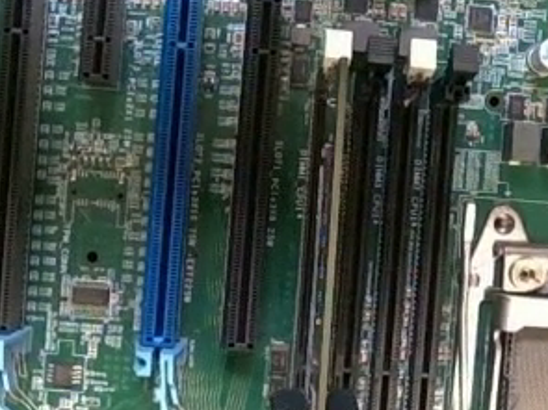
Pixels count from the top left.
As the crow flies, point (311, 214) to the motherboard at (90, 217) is 0.06 m.
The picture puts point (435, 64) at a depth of 0.19 m.
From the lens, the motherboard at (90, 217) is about 0.19 m away.
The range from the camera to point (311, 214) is 0.19 m.
